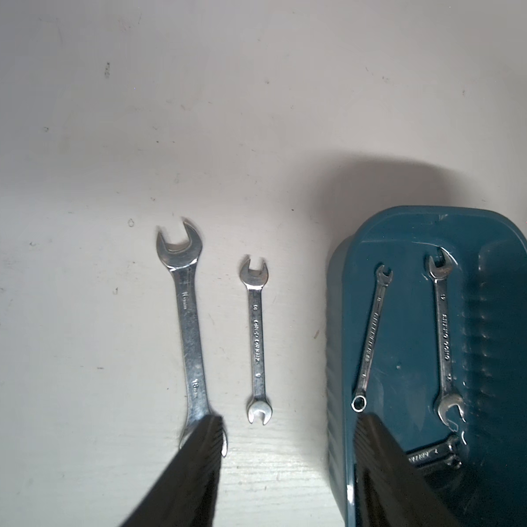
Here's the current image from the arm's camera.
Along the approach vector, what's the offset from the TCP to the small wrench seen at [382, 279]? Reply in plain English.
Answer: Looking down the gripper's axis, the fingertips are behind the small wrench seen at [382, 279] by 16.8 centimetres.
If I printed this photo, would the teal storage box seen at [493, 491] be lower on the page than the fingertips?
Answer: Yes.
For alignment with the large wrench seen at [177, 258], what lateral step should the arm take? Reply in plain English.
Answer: In the left-right direction, the large wrench seen at [177, 258] is displaced from the claw by 8.8 centimetres left.
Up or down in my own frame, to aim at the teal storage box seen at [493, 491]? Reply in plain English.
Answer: Pointing the TCP at the teal storage box seen at [493, 491] means moving it in the image down.
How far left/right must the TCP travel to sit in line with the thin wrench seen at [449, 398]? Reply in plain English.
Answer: The left-right offset of the thin wrench seen at [449, 398] with respect to the end effector is 14.7 centimetres right.
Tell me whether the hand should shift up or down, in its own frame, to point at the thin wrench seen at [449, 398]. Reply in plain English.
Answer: In gripper coordinates, the vertical direction toward the thin wrench seen at [449, 398] is down.
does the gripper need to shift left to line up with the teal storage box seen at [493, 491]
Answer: no
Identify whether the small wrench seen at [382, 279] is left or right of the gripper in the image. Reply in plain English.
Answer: The lateral correction needed for the small wrench seen at [382, 279] is to the right.
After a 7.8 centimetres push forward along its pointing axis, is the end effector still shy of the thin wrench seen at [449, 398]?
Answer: yes
